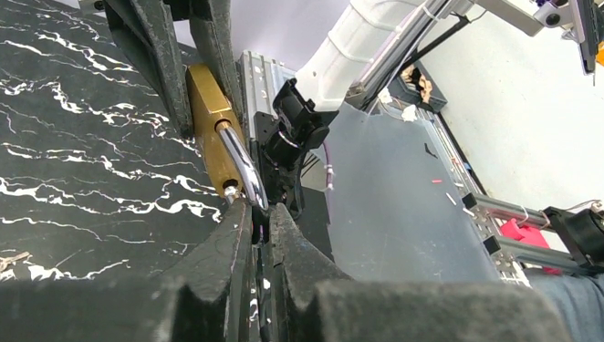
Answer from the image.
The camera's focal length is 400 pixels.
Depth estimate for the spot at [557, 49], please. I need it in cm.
About 242.8 centimeters.

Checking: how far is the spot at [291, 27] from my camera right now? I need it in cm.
About 79.9 centimeters.

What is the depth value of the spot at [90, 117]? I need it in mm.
About 519 millimeters.

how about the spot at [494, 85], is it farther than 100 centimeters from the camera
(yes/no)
Yes.

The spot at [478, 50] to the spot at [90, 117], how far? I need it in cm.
About 292.3 centimeters.

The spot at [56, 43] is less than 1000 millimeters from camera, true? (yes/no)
Yes.

